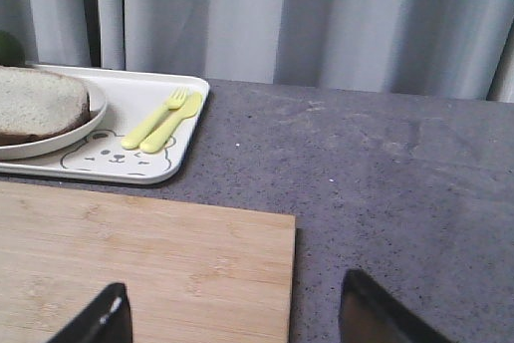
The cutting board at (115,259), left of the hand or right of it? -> Looks like left.
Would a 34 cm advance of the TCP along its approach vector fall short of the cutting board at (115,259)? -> No
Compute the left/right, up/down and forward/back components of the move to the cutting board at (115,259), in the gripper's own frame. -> It's 9.1 cm to the left, 11.6 cm down and 22.7 cm forward.
